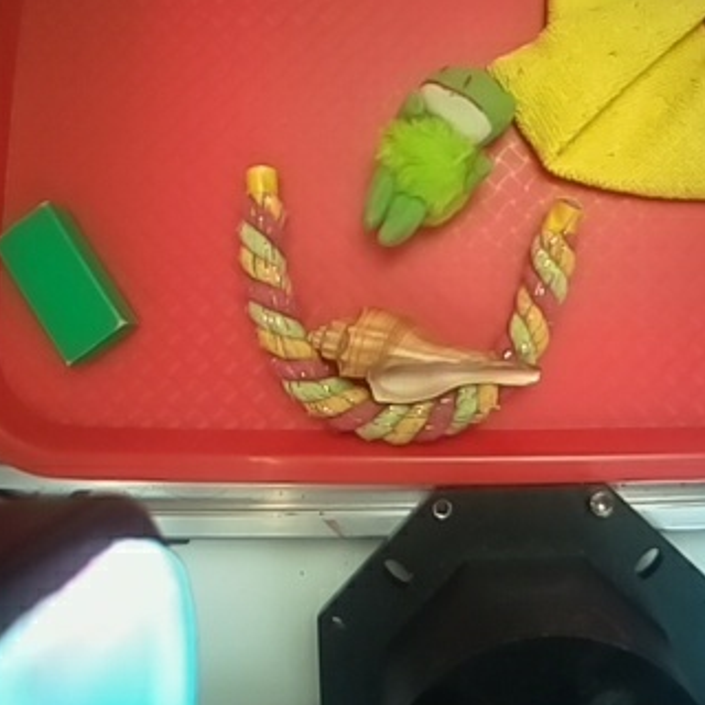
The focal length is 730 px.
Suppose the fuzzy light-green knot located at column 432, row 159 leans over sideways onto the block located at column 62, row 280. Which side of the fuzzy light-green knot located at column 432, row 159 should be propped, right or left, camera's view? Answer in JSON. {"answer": "left"}
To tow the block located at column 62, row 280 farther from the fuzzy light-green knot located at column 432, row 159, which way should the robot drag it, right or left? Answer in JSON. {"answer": "left"}
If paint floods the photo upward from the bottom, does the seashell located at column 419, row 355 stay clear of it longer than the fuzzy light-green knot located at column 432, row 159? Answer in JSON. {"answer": "no"}
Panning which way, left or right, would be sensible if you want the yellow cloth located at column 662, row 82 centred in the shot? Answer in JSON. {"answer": "right"}
